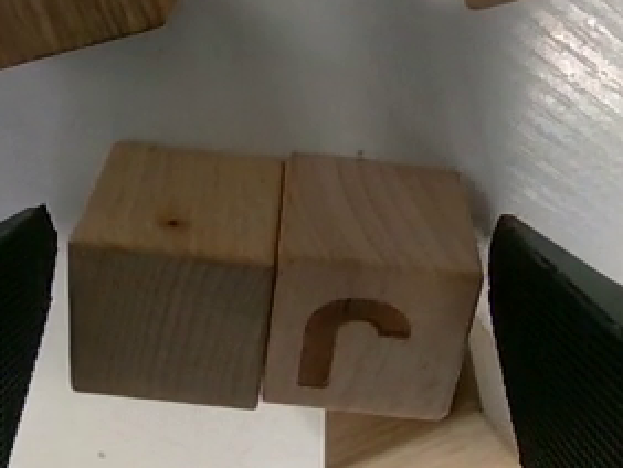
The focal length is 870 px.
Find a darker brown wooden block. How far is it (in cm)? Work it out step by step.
Position in the image: (175, 237)
Edges: (158, 397), (182, 151)
Apparent size = sqrt((182 - 158)^2 + (397 - 151)^2) = 247 px
Physical size ≈ 3.9 cm
Distance from the camera = focal length * physical size / apparent size = 870 * 3.9 / 247 = 13.7 cm
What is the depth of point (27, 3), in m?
0.120
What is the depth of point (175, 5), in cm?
13.5
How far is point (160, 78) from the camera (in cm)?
14.1
